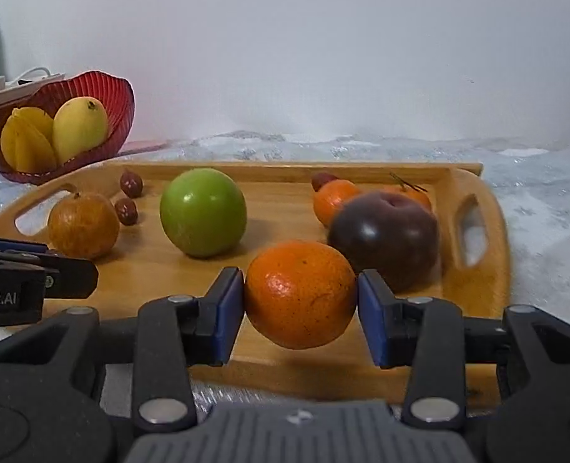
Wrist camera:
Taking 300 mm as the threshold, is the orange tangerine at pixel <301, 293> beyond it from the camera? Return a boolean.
False
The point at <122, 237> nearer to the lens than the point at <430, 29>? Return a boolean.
True
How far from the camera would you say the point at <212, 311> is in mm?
109 mm.
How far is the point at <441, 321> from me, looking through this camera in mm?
92 mm.
